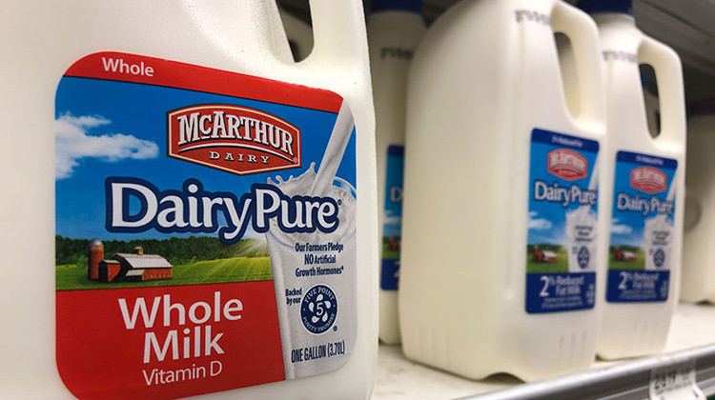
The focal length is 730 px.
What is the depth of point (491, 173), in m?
0.341
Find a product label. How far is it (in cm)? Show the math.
Location: (200, 230)
Endpoints: (177, 64), (220, 390)
Span in pixels = √((220 - 177)² + (390 - 64)²) = 329 px
Real span ≈ 11.2 cm
Distance from the camera = focal length × real span / span in pixels = 730 × 11.2 / 329 = 24.9 cm
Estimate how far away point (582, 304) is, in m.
0.360
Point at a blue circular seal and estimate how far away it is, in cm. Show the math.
Location: (318, 309)
Endpoints: (315, 332), (322, 285)
Span in pixels = √((322 - 315)² + (332 - 285)²) = 48 px
Real span ≈ 1.8 cm
Distance from the camera = focal length × real span / span in pixels = 730 × 1.8 / 48 = 27.4 cm
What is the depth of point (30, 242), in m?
0.226
